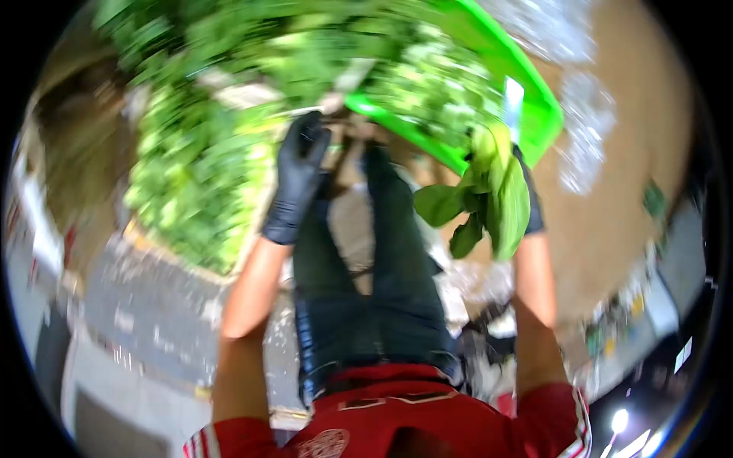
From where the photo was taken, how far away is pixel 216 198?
0.516m

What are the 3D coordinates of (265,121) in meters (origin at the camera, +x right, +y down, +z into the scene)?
(-0.198, -0.217, 0.407)

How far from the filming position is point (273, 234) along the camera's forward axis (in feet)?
0.908

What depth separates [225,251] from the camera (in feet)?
2.224

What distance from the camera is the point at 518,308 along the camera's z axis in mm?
307

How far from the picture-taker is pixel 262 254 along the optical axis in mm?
287

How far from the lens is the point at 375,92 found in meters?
0.713

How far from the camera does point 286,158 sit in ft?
0.883

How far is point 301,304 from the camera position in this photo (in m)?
0.506

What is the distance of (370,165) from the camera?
2.854 feet

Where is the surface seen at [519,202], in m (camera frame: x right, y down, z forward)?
(0.178, -0.030, 0.225)

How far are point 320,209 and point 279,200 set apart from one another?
1.410 feet

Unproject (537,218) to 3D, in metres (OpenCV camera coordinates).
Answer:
(0.266, -0.016, 0.287)
